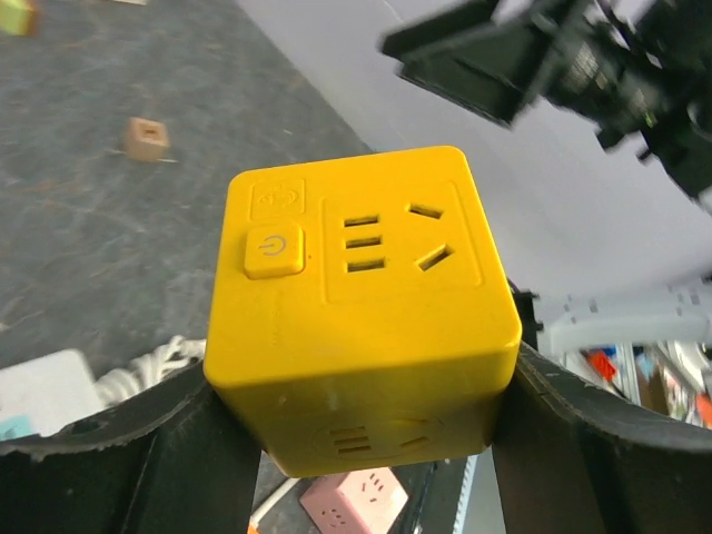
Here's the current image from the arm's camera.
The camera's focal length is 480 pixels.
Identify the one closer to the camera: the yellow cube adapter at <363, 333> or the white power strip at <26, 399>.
When the yellow cube adapter at <363, 333> and the white power strip at <26, 399> are compared by distance to the camera, the closer is the yellow cube adapter.
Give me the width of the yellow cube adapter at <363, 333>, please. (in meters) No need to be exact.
From the image, the width of the yellow cube adapter at <363, 333> is estimated at 0.06 m.
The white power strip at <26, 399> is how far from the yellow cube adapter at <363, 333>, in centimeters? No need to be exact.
distance from the yellow cube adapter at <363, 333> to the white power strip at <26, 399> is roughly 31 cm
